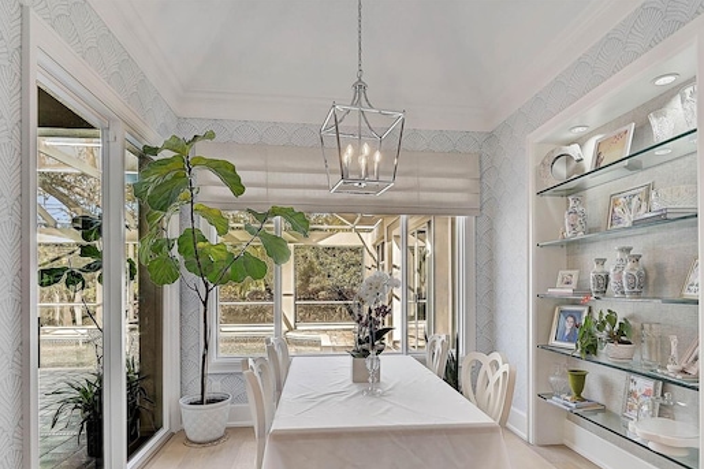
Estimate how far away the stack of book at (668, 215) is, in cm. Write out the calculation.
Endpoints: (634, 218), (697, 210)
Real span: about 30.5 cm
Span in the image = sqrt((697 - 634)^2 + (218 - 210)^2) = 64 px
Focal length: about 460 px
Distance = focal length * real span / span in the image = 460 * 30.5 / 64 = 219.2 cm
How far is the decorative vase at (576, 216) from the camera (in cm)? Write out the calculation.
Endpoints: (574, 195), (576, 237)
Real span: about 28.1 cm
Span in the image = sqrt((576 - 574)^2 + (237 - 195)^2) = 42 px
Distance = focal length * real span / span in the image = 460 * 28.1 / 42 = 307.8 cm
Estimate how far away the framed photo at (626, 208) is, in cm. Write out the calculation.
Endpoints: (651, 183), (608, 228)
Real span: about 38.0 cm
Span in the image = sqrt((651 - 608)^2 + (228 - 183)^2) = 62 px
Distance = focal length * real span / span in the image = 460 * 38.0 / 62 = 281.9 cm
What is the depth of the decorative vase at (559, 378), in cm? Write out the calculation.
Endpoints: (556, 364), (561, 396)
Real span: about 23.2 cm
Span in the image = sqrt((561 - 556)^2 + (396 - 364)^2) = 32 px
Distance = focal length * real span / span in the image = 460 * 23.2 / 32 = 333.5 cm
